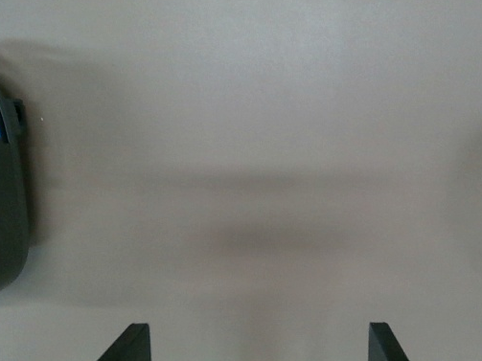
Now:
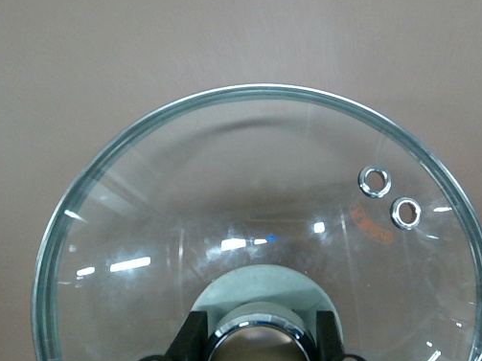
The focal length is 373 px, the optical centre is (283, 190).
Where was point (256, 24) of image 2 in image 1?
[305, 36]
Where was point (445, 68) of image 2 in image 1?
[391, 73]
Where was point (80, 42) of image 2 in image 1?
[221, 31]
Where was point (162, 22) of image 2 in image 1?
[261, 28]
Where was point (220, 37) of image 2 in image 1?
[287, 40]
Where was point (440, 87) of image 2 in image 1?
[387, 82]
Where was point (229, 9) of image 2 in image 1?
[294, 27]
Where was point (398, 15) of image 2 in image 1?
[373, 43]
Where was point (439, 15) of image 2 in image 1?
[393, 47]
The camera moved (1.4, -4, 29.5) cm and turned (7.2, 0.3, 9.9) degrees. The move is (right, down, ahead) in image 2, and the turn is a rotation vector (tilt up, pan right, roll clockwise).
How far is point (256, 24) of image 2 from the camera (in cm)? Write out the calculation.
Same point in image 1: (305, 36)
Lens distortion: small
With the camera's turn undone = (305, 36) rotated by (-7.2, -0.3, -9.9) degrees = (280, 87)
Disparity in y = 87 − 24 = 63 px
Pixels from centre = 87 − 190 = -103 px
Depth = (focal length × move down − pixels from centre × move ahead) / disparity = (373 × (-4) − (-103) × 29.5) / 63 = (-1492 − (-3038.5)) / 63 = 1546.5 / 63 = 24.5 cm
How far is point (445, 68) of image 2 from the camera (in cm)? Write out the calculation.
Same point in image 1: (391, 73)
Lens distortion: small
With the camera's turn undone = (391, 73) rotated by (-7.2, -0.3, -9.9) degrees = (368, 107)
Disparity in x = 368 − 445 = -77 px
Pixels from centre = 368 − 283 = 85 px
Depth = (focal length × move right − pixels from centre × move ahead) / disparity = (373 × 1.4 − 85 × 29.5) / (-77) = (522.2 − 2507.5) / (-77) = -1985.3 / (-77) = 25.8 cm
